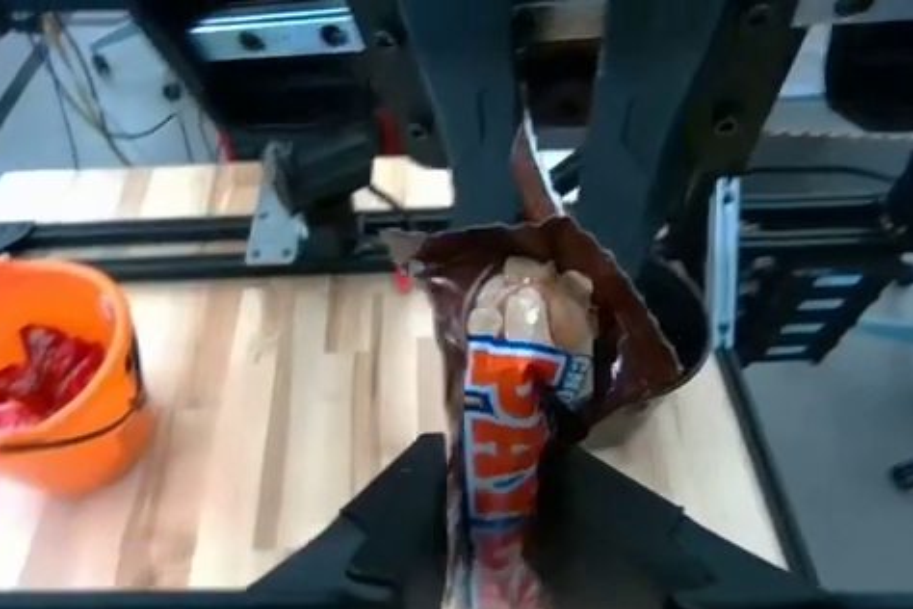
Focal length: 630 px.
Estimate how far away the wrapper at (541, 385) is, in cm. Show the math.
True size ≈ 3.4 cm
Edges: (448, 402), (677, 361)
Size in pixels = √((677 - 448)² + (402 - 361)²) = 233 px
Distance = focal length · true size / size in pixels = 630 · 3.4 / 233 = 9.2 cm
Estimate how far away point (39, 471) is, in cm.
44.1
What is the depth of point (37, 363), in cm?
50.5
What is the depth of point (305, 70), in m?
0.159
